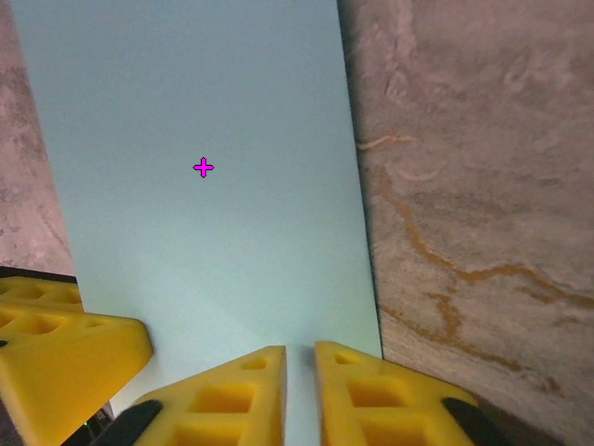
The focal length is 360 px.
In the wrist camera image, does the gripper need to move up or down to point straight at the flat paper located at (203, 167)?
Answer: up
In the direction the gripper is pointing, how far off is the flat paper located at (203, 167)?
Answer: 2.1 centimeters
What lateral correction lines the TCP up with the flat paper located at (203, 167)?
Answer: left 2.5 centimeters
